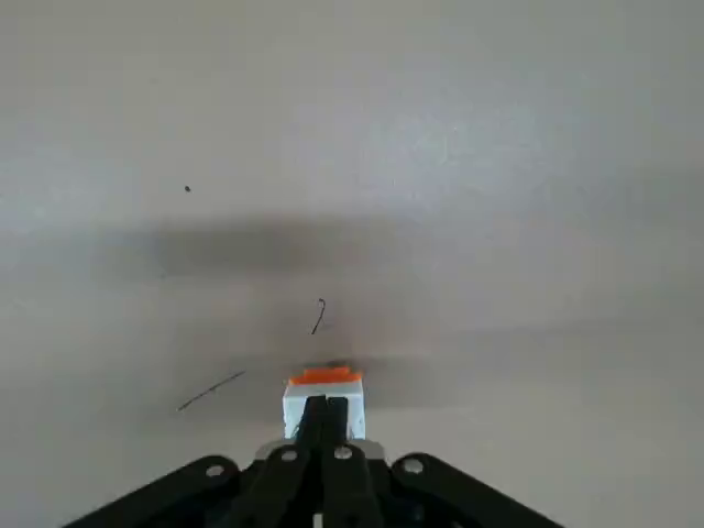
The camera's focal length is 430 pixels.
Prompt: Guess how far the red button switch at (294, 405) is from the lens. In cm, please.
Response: The red button switch at (294, 405) lies at roughly 19.2 centimetres from the camera.

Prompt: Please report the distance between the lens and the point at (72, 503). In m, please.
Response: From the lens, the point at (72, 503) is about 0.250 metres away.

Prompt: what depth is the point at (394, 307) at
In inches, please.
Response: In camera coordinates, the point at (394, 307) has a depth of 9.2 inches.

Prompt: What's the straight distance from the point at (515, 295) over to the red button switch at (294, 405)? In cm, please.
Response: The distance of the point at (515, 295) from the red button switch at (294, 405) is about 13.1 centimetres.

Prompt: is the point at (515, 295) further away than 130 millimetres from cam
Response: Yes.

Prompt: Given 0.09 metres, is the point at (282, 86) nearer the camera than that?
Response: No.

